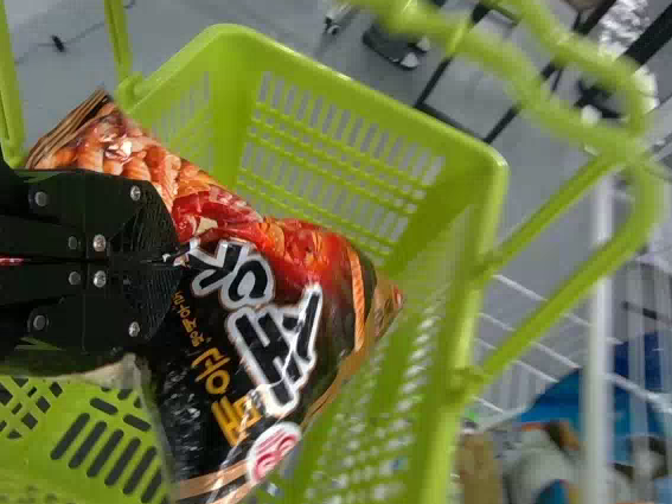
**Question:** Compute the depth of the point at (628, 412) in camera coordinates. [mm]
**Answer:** 380 mm

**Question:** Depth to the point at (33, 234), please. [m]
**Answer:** 0.104 m

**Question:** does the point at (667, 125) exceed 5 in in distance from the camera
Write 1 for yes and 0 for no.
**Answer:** 1

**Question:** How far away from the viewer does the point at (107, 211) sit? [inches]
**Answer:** 5.2 in

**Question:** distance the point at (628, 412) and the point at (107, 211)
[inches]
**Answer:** 16.5 in

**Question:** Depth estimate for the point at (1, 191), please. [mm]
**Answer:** 100 mm

